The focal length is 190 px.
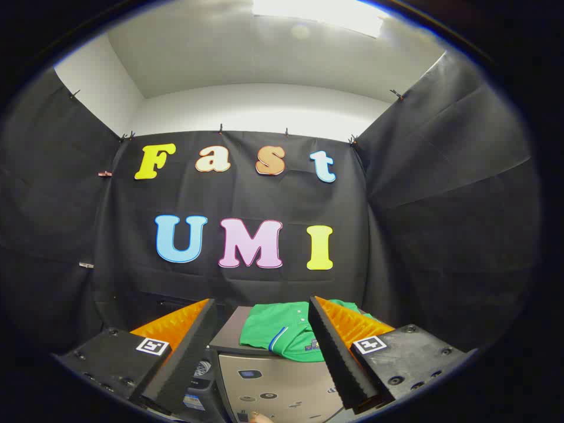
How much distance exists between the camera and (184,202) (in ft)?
3.462

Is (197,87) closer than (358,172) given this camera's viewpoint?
No

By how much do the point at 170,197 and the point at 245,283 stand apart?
0.748m

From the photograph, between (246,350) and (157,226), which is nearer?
(246,350)

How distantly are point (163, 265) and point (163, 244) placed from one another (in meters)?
0.141

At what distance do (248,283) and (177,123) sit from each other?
1788 mm

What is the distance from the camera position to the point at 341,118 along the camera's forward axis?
1755 millimetres

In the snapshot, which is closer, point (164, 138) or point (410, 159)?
point (410, 159)

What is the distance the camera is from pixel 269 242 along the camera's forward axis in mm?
1069

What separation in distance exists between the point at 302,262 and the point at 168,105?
2364mm

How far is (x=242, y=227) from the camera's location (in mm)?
1072

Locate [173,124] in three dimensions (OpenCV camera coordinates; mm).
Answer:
(-1058, -1030, 1521)

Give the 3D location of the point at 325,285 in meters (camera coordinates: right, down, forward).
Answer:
(0.260, 0.481, 1.013)

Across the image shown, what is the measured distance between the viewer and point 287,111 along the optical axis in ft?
5.556

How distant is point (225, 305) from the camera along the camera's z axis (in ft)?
2.898

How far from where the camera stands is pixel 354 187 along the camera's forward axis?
1222 mm

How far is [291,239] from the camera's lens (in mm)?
1102

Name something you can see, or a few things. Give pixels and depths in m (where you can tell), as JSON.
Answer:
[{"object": "white walls", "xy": [259, 108], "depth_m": 1.673}, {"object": "green shirt", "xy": [283, 335], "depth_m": 0.316}, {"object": "washing machine", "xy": [277, 382]}, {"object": "cloth", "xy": [447, 194]}, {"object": "ceiling light", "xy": [321, 13]}]
